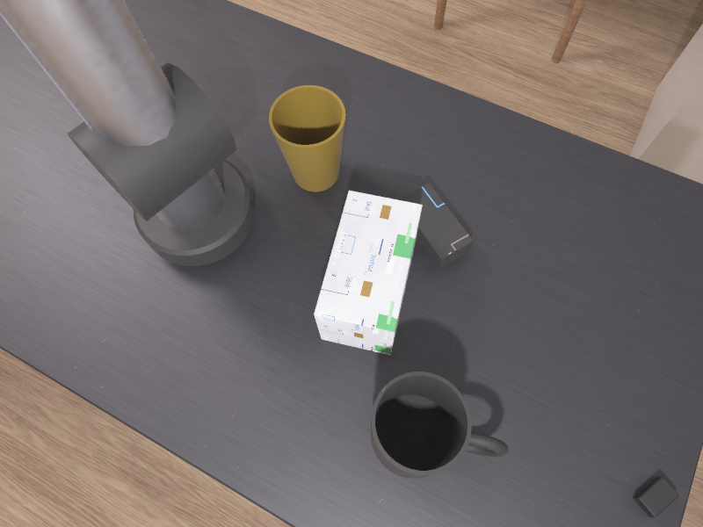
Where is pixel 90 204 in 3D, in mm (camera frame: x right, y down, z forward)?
(-288, -66, 595)

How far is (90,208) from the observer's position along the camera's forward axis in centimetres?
59.3

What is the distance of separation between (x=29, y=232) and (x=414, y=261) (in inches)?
16.40

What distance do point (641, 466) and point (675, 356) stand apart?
111 millimetres

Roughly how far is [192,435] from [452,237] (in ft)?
1.022

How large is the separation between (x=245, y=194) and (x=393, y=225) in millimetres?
167

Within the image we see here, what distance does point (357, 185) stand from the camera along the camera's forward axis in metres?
0.595

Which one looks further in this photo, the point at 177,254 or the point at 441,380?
the point at 177,254

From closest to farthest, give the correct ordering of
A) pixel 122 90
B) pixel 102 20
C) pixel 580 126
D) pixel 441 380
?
pixel 102 20, pixel 122 90, pixel 441 380, pixel 580 126

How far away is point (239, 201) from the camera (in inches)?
21.68

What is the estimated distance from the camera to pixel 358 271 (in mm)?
466

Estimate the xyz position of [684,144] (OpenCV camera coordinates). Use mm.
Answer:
(782, -279, 1261)

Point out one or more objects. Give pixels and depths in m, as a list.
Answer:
- cup (309,126): 0.572 m
- box (367,272): 0.465 m
- block (655,496): 0.452 m
- mug (424,426): 0.488 m

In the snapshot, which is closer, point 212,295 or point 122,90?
point 122,90

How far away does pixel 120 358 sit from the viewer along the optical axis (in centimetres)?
52.5

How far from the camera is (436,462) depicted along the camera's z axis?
476mm

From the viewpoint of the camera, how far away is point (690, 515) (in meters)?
1.149

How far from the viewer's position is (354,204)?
19.37 inches
